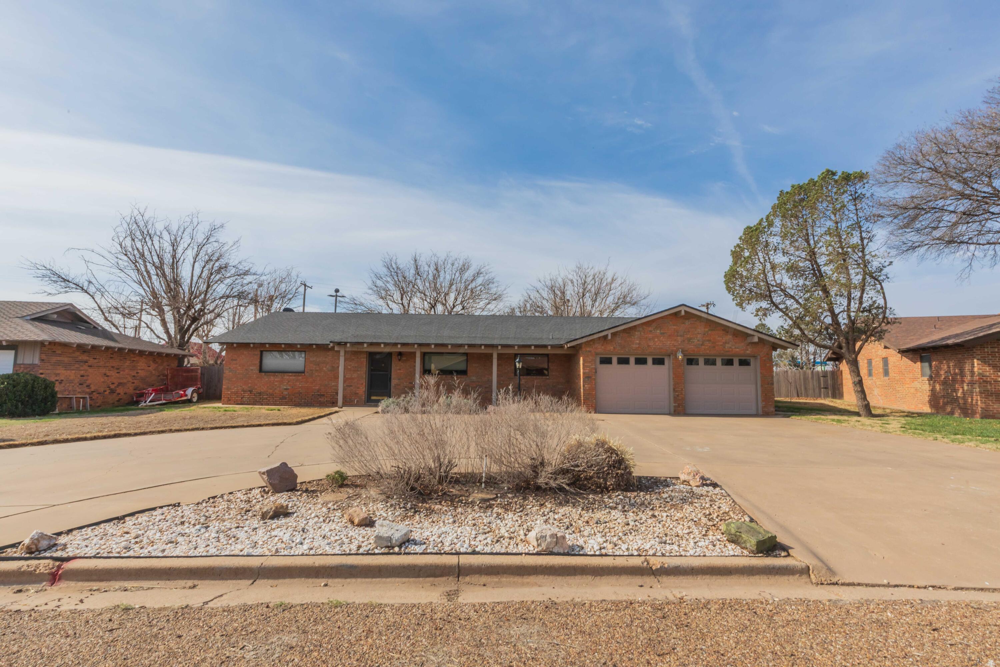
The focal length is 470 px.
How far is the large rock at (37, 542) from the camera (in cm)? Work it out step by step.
Edge pixels: (17, 549), (57, 537)
Actual size ≈ 33.6 cm
Size in the image = √((57 − 17)² + (549 − 537)²) = 42 px
Depth = focal length × actual size ÷ size in the image = 470 × 33.6 ÷ 42 = 376.0 cm
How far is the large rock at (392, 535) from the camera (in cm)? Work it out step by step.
Edge pixels: (374, 534), (411, 533)
Actual size ≈ 30.4 cm
Size in the image = √((411 − 374)² + (534 − 533)²) = 37 px
Depth = focal length × actual size ÷ size in the image = 470 × 30.4 ÷ 37 = 386.2 cm
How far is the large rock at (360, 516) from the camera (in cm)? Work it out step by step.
Edge pixels: (348, 509), (369, 525)
Actual size ≈ 25.1 cm
Size in the image = √((369 − 348)² + (525 − 509)²) = 26 px
Depth = focal length × actual size ÷ size in the image = 470 × 25.1 ÷ 26 = 453.7 cm
